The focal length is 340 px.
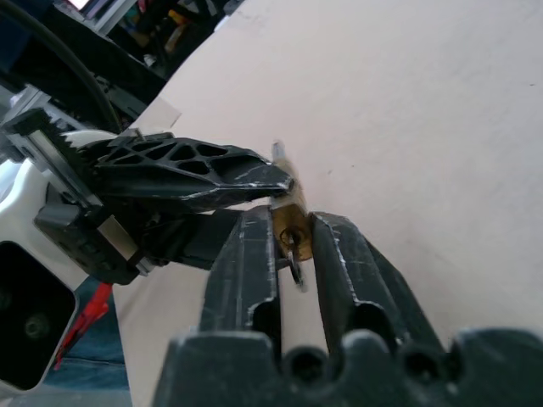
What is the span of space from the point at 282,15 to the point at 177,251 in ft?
1.260

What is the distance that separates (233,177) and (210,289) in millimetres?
40

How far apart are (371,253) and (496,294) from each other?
103mm

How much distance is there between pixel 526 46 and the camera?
0.190 m

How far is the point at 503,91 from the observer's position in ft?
0.608

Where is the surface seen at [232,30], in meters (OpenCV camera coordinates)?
(-0.052, -0.255, 0.493)

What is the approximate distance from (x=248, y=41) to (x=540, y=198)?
0.395m

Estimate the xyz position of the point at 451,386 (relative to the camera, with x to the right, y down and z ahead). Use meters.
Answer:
(0.028, 0.028, 0.050)

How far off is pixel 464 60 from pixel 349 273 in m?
0.210

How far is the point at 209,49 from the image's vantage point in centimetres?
51.2

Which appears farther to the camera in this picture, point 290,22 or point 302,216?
point 290,22

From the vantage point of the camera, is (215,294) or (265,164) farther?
(265,164)

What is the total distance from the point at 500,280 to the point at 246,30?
17.45 inches

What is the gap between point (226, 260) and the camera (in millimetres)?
73

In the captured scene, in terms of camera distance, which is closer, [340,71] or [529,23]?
[529,23]

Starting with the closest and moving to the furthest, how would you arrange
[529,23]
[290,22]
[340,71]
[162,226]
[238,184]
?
[238,184] < [162,226] < [529,23] < [340,71] < [290,22]

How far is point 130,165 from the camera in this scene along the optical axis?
0.116 meters

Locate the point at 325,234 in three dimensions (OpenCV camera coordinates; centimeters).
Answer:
(1.5, 0.8, 8.5)

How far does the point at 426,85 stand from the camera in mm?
222

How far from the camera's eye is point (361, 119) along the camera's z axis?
0.243 metres

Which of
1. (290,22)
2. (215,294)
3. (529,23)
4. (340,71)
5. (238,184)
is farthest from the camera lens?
(290,22)

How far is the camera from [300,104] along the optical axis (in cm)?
29.9

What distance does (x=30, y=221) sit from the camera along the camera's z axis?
0.126 metres
